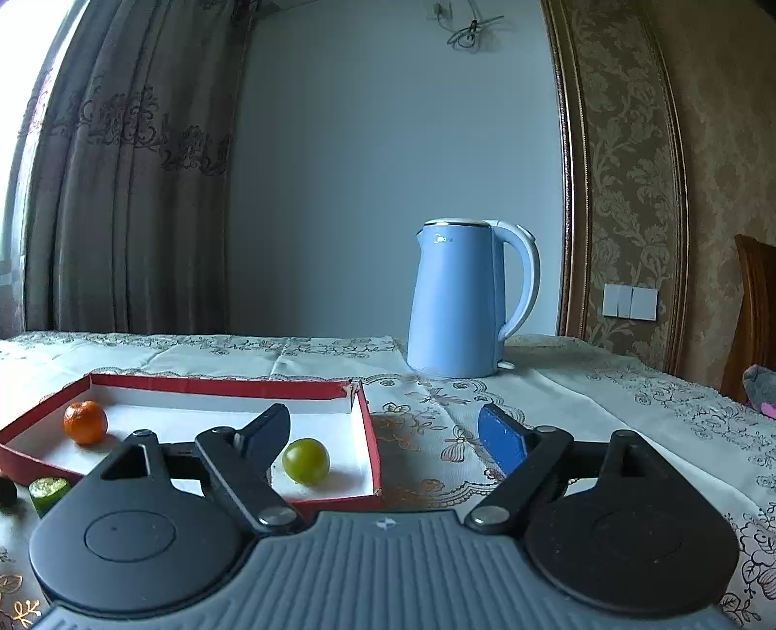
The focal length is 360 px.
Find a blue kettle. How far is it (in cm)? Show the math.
Pixel: (459, 324)
Opposite edges: (414, 293), (533, 304)
Apparent size = sqrt((533 - 414)**2 + (304 - 293)**2) = 120 px
Real size ~ 17.8 cm
Depth = focal length * real size / apparent size = 360 * 17.8 / 120 = 53.4 cm
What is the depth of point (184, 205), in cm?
112.2
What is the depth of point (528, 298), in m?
0.48
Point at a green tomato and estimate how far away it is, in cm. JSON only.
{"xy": [305, 458], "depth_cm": 23.3}
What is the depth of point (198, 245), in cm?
121.3
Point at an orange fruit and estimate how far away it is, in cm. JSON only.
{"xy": [85, 420], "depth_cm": 22.1}
